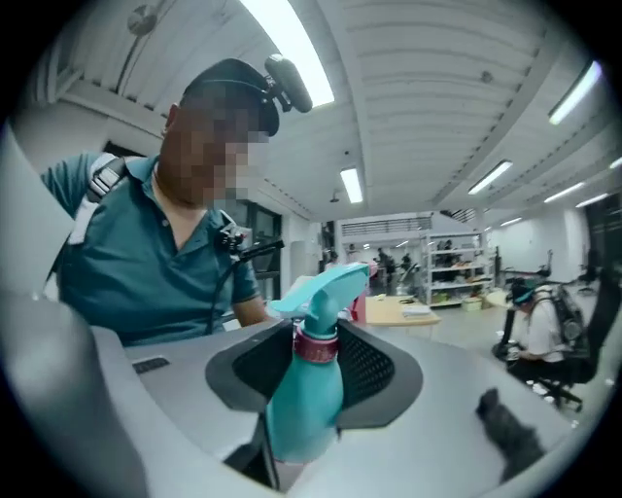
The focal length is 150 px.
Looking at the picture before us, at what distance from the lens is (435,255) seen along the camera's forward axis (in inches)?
122.18

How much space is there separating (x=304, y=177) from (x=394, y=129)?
1667mm

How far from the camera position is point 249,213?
303.3 centimetres

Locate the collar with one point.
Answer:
[315,345]

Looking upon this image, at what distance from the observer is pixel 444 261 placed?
9.874 ft

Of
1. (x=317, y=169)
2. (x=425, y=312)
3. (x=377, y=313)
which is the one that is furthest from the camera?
(x=317, y=169)

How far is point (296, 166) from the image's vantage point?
221.3 cm

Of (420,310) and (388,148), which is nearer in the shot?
(420,310)

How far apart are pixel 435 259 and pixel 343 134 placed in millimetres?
3555

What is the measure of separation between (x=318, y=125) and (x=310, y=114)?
0.630 feet

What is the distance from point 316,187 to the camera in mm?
2943

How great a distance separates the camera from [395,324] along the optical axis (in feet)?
3.916

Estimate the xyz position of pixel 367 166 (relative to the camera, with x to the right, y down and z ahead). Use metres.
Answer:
(0.791, -1.231, 1.929)

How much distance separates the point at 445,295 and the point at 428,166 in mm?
3087

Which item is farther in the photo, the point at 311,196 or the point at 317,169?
the point at 311,196

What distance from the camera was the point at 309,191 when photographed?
3103 millimetres

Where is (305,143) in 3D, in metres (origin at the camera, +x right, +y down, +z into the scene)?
(-0.118, -1.422, 1.701)

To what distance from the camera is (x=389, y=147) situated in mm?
1726
